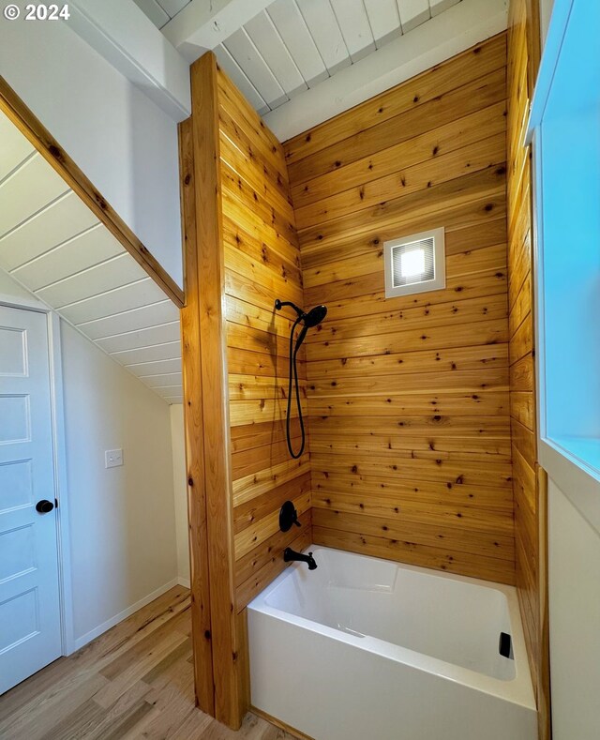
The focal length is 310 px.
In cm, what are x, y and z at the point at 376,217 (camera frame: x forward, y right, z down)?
(172, 43, -86)

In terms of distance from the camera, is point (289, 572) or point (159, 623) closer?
point (289, 572)

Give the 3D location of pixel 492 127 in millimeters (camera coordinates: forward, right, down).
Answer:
(1414, 889, -1121)

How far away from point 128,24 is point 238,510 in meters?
2.00

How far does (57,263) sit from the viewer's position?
146 centimetres

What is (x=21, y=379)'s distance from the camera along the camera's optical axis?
168cm

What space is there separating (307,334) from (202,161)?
3.48ft

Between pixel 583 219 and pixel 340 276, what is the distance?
4.03 feet

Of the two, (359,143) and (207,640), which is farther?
(359,143)

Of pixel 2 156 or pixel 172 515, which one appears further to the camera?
pixel 172 515

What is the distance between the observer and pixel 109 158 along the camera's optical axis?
1182mm

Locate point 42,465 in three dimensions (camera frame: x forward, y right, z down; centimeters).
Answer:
(174, -146, 54)

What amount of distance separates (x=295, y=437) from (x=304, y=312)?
0.79 m

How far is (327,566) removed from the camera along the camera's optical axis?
6.06 ft

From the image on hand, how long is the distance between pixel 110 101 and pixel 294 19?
0.86 meters

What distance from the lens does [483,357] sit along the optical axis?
151 cm

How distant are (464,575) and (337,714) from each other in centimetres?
85

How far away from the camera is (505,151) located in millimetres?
1420

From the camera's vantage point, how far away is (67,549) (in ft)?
5.97

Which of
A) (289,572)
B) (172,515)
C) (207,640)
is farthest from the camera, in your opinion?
(172,515)

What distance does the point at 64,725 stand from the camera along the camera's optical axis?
138 cm

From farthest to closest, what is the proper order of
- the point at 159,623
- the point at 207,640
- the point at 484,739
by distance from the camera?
the point at 159,623
the point at 207,640
the point at 484,739

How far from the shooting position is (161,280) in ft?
4.51
